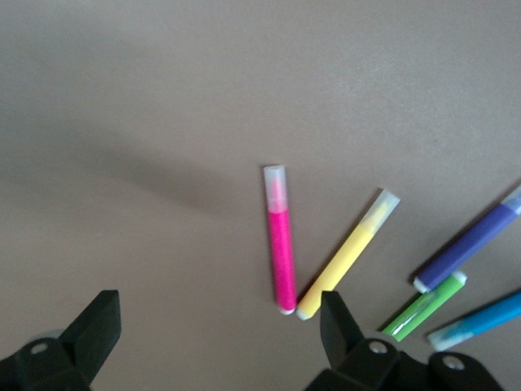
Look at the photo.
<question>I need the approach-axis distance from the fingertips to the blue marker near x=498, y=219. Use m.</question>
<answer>0.107 metres from the fingertips.</answer>
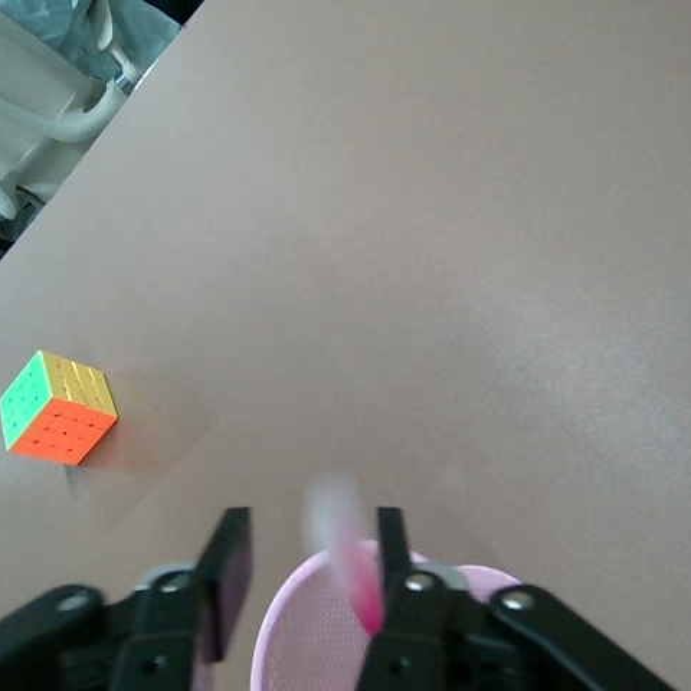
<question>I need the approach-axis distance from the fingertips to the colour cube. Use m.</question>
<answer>0.252 metres from the fingertips.</answer>
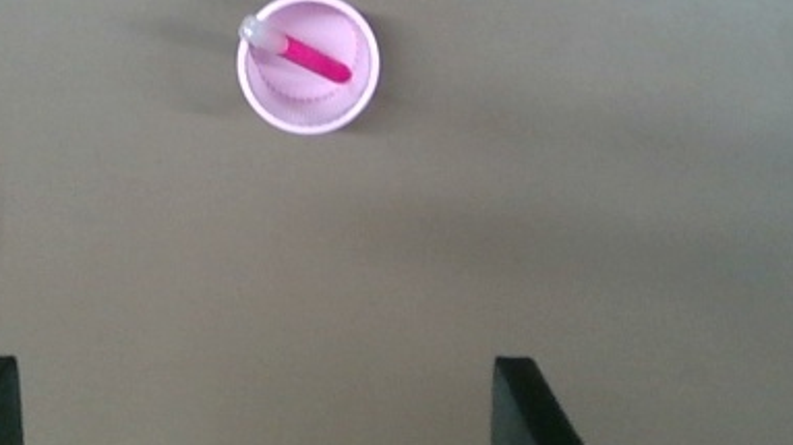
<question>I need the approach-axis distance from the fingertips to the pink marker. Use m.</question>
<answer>0.344 metres from the fingertips.</answer>
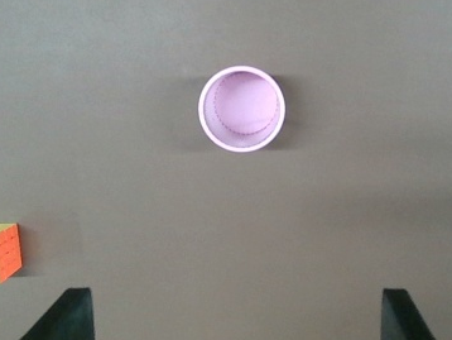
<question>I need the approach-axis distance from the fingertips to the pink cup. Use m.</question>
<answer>0.444 metres from the fingertips.</answer>
